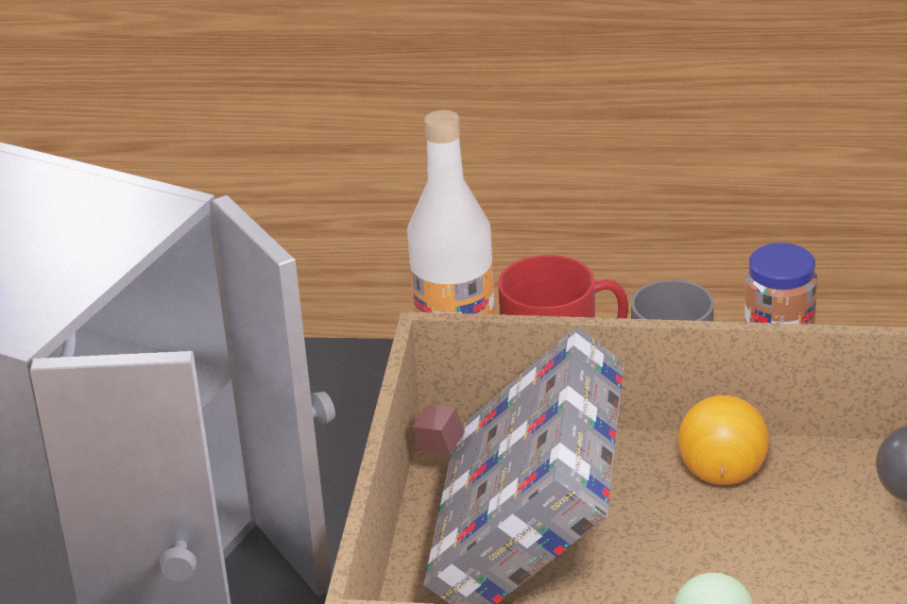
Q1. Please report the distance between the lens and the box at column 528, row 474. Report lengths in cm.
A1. 175

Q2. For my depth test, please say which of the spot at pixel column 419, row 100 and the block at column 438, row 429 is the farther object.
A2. spot at pixel column 419, row 100

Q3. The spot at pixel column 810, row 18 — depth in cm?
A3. 427

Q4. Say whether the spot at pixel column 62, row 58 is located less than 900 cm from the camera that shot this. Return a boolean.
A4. True

